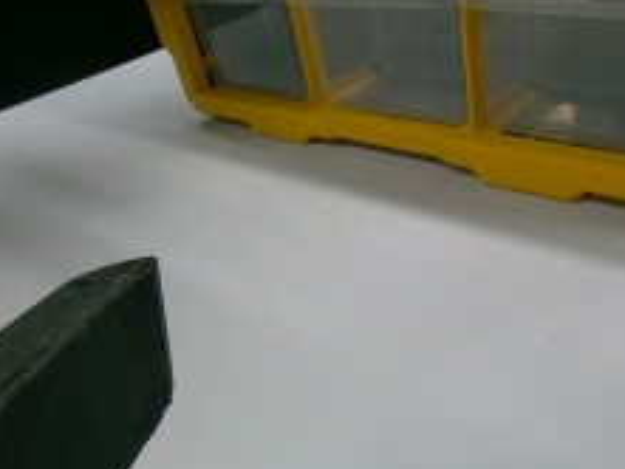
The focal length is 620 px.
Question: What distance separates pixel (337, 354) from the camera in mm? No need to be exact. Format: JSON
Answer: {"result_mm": 240}

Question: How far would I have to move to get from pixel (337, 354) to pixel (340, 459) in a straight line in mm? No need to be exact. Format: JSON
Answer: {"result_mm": 49}

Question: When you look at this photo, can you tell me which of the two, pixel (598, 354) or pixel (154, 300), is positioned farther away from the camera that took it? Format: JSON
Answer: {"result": "pixel (598, 354)"}

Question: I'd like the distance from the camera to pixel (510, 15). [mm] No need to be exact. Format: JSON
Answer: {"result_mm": 277}

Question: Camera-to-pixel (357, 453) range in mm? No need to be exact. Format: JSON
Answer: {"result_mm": 198}

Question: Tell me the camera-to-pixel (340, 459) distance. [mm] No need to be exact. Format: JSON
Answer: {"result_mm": 199}

